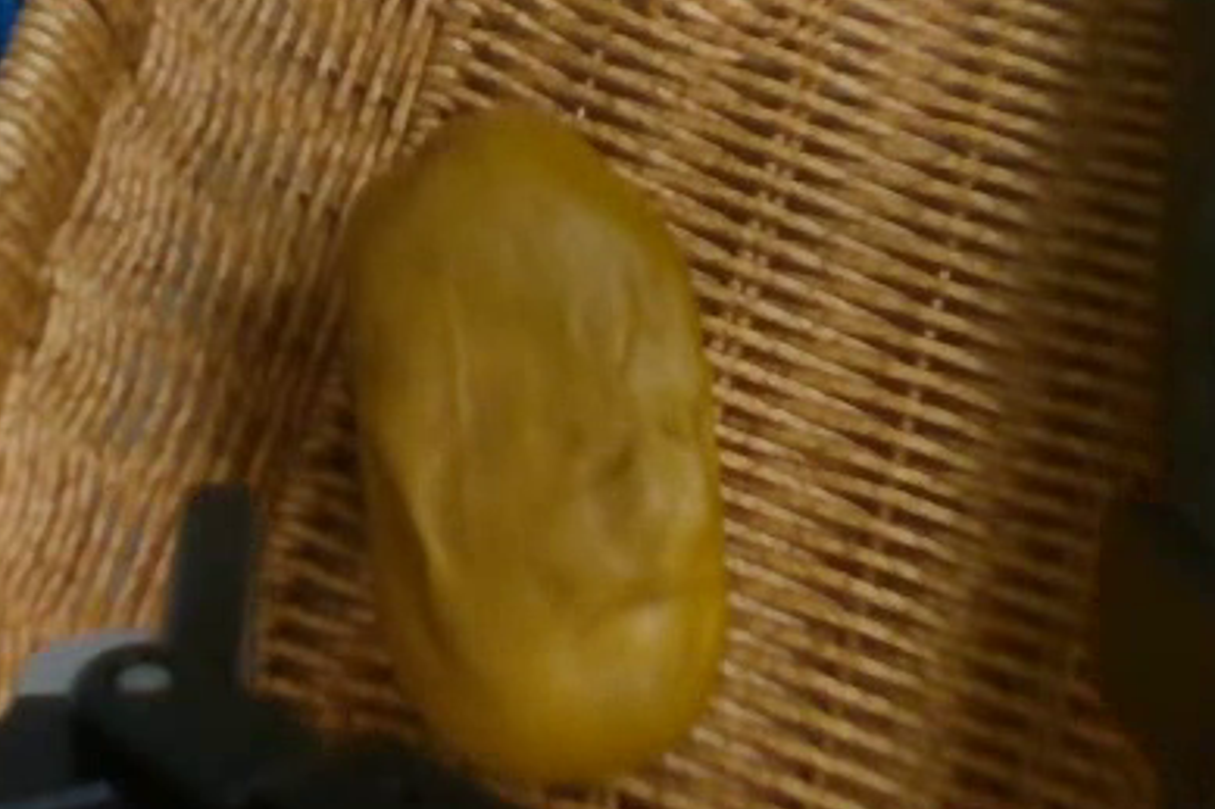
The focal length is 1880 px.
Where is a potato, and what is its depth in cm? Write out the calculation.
Location: (526, 342)
Edge pixels: (500, 112), (575, 779)
Size in the image = sqrt((575 - 500)^2 + (779 - 112)^2) = 671 px
Physical size: about 9.0 cm
Distance = focal length * physical size / size in the image = 1880 * 9.0 / 671 = 25.2 cm
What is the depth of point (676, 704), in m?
0.244
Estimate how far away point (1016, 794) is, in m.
0.271
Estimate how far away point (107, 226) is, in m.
0.272
